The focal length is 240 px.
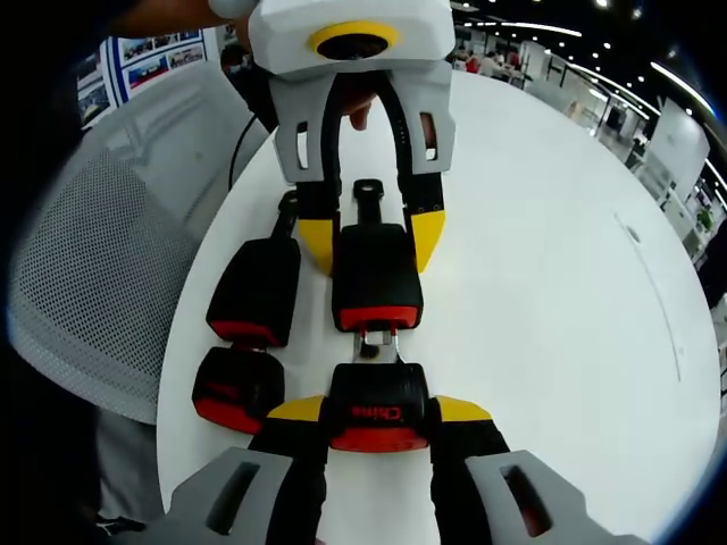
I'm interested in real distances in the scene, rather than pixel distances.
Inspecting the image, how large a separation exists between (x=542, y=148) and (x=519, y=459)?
55.4cm

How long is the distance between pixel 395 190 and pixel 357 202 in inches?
1.81

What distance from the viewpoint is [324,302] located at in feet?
0.55

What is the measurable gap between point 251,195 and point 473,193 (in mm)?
251

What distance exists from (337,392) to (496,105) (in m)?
0.83

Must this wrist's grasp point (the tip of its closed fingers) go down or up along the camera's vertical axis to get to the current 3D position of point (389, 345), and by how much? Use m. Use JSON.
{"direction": "up", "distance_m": 0.022}

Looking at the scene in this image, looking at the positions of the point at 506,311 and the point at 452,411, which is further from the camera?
the point at 506,311

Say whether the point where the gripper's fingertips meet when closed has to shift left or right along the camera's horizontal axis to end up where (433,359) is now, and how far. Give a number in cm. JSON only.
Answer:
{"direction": "right", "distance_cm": 3.6}

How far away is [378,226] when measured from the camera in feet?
0.56

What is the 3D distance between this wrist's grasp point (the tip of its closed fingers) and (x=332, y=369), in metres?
0.03

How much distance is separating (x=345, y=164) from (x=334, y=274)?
180mm

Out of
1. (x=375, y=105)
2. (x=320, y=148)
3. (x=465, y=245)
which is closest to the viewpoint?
(x=320, y=148)

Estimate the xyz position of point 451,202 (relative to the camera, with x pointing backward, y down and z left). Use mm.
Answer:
(-229, -81, -83)

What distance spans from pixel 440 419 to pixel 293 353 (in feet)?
0.34

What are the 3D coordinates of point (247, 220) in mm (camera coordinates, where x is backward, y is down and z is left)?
(-216, -62, 126)

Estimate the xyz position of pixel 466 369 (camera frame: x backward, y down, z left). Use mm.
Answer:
(-142, 58, -62)

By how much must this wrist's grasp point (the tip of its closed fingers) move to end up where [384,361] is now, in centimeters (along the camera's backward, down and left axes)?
(-1.6, -1.3, -0.4)

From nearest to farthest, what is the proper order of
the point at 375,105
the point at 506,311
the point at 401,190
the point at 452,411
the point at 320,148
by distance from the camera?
the point at 452,411 < the point at 320,148 < the point at 401,190 < the point at 506,311 < the point at 375,105

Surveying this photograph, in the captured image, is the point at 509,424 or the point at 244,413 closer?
the point at 244,413

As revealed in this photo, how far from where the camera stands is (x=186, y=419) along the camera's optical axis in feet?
0.38

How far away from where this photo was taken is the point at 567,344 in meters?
0.15

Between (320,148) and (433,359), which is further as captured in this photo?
(433,359)

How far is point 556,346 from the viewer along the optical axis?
0.15m

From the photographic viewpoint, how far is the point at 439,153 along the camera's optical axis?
0.12m

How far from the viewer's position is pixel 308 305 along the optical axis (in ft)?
0.55

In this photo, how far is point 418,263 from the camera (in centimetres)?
16.5

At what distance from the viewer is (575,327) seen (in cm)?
15.3
